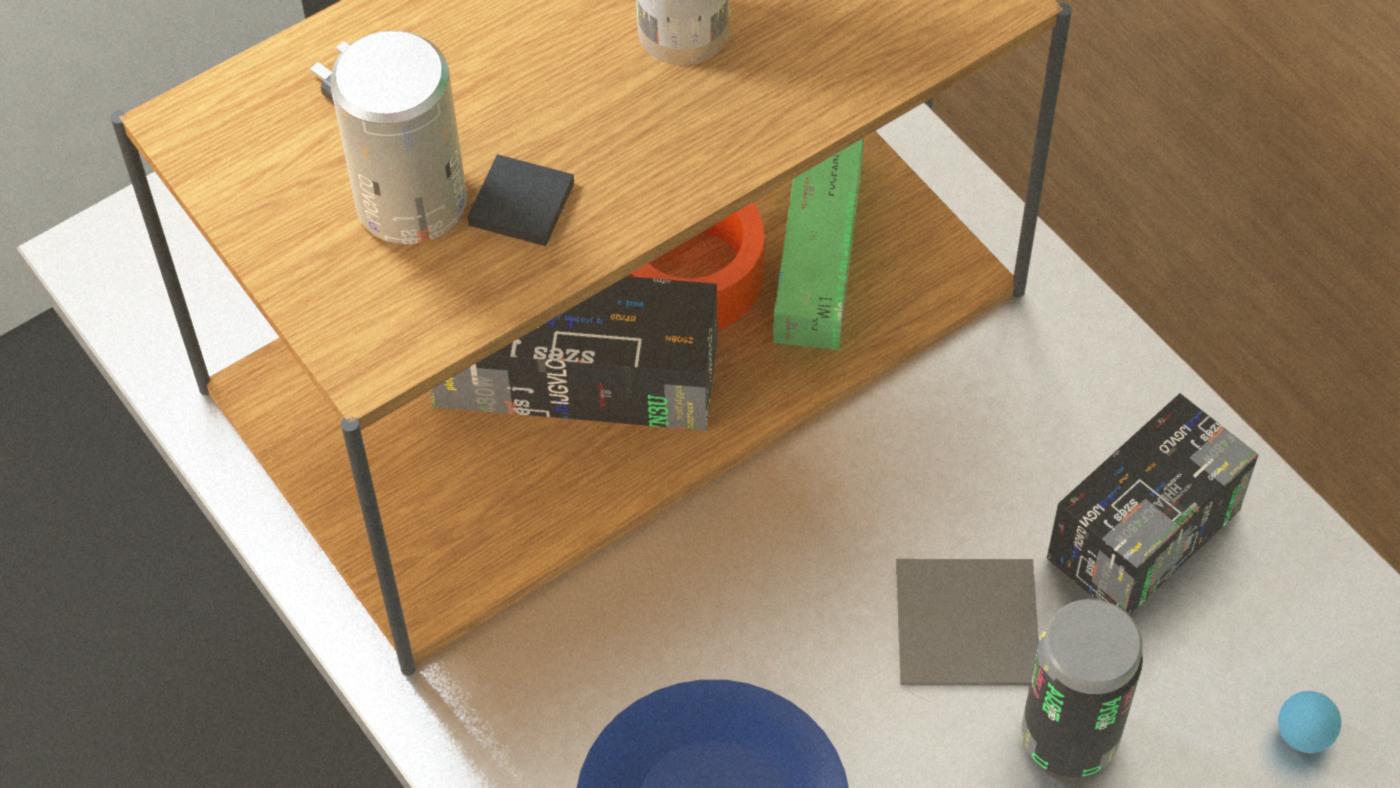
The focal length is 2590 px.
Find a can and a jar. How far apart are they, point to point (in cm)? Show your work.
Can: at (400, 136), depth ≈ 143.0 cm
Jar: at (1082, 687), depth ≈ 155.9 cm
Difference in the image plane ≈ 50.9 cm
Depth difference = 155.9 − 143.0 = 12.9 cm
Total distance = √(difference in the image plane² + depth difference²) = √(50.9² + 12.9²) = 52.5 cm
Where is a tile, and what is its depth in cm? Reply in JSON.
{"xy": [966, 621], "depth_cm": 172.3}
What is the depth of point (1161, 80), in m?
2.253
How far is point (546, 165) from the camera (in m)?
1.550
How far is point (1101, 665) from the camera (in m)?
1.560
